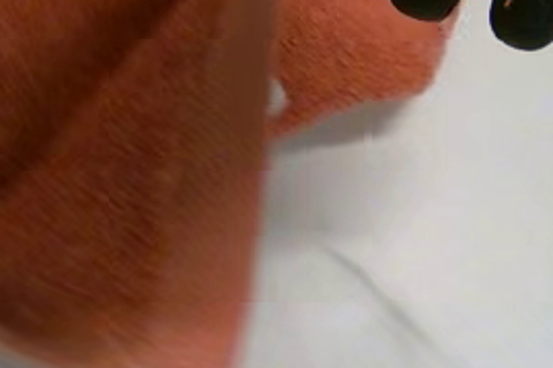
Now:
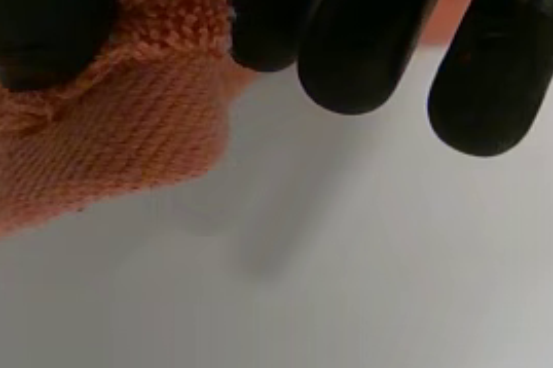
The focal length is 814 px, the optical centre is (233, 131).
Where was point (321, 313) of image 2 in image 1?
out of view
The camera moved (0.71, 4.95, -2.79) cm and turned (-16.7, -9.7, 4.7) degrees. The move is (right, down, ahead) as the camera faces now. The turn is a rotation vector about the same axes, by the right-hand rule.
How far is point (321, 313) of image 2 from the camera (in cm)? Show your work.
Match in image 1: out of view, so can't triangulate
Depth by eye ≈ 17.8 cm
